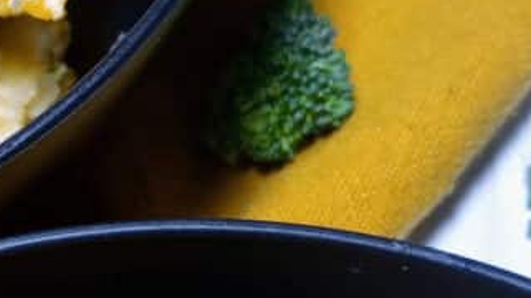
**For a 0.97 cm opening, is the broccoli floret at x=282, y=86 narrow enough?**
Nope.

**Camera-to-broccoli floret at x=282, y=86 range? In centimetres, please.**
40.9

